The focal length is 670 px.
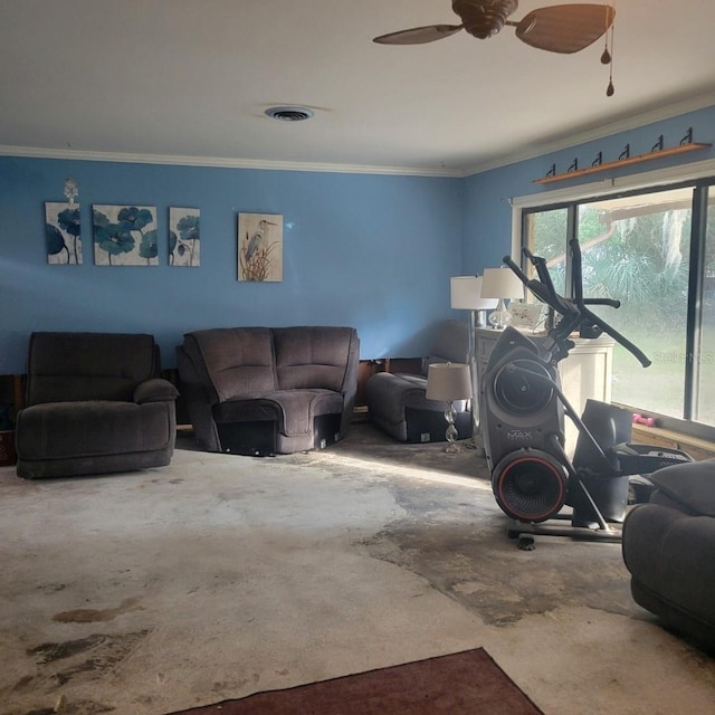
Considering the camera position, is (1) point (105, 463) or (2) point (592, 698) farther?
(1) point (105, 463)

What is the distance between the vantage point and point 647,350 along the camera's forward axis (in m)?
4.49

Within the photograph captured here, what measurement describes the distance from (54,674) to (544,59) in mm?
3227

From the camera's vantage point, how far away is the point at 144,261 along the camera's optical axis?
18.7ft

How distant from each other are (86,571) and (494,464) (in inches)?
80.9

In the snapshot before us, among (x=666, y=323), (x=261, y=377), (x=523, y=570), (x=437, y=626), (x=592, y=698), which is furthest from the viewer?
(x=261, y=377)

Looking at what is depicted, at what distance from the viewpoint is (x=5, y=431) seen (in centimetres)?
496

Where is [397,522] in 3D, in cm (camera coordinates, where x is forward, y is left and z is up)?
(367, -22, -90)

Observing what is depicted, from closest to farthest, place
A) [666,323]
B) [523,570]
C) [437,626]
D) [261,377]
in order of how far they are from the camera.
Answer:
1. [437,626]
2. [523,570]
3. [666,323]
4. [261,377]

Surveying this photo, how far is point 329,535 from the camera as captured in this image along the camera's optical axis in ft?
11.4

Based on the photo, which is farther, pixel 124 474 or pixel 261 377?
pixel 261 377

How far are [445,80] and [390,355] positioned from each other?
3.31 meters

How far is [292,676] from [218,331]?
3.63 m

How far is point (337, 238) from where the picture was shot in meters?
6.22

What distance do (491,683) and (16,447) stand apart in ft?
11.5

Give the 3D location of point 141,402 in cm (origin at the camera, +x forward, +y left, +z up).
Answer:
(467, 150, -31)

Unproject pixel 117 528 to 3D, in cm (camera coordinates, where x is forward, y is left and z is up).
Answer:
(357, 127, -91)

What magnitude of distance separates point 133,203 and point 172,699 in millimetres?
4407

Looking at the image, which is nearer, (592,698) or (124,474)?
(592,698)

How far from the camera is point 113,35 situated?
283cm

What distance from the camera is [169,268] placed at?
577 cm

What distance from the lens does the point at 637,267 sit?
457 cm

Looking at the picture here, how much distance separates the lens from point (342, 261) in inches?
246
